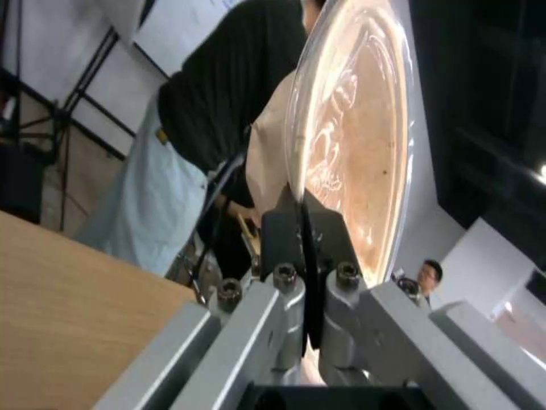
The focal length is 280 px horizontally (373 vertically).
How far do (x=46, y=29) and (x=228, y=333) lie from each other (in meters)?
2.789

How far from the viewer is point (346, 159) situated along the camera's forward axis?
0.658ft

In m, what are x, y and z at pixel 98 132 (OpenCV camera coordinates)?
(-1.522, -0.499, 2.385)

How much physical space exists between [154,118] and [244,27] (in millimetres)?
398

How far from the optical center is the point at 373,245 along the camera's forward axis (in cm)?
20.6

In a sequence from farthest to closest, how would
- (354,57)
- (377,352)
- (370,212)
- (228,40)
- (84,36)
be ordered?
(84,36), (228,40), (370,212), (354,57), (377,352)

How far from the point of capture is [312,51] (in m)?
0.138

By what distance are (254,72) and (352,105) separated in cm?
82.9

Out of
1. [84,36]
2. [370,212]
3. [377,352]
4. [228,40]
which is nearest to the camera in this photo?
[377,352]

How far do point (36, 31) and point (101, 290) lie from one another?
2337 mm

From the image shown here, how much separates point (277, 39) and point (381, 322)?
3.214ft

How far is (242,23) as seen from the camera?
3.077 feet

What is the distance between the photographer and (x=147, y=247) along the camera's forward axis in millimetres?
1025

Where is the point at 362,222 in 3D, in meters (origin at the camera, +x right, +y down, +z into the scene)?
(0.067, 0.008, 0.207)

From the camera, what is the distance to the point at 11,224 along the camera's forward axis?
0.451 m

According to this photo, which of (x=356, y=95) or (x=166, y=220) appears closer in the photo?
(x=356, y=95)

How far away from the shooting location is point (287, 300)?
0.314ft

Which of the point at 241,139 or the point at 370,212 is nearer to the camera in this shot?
the point at 370,212

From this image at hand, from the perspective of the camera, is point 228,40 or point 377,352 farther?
point 228,40

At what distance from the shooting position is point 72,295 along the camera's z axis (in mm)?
466

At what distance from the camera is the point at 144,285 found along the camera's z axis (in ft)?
2.073

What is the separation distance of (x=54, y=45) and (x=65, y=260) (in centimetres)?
231.0

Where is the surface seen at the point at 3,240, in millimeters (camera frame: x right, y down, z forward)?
(-418, 37, 424)
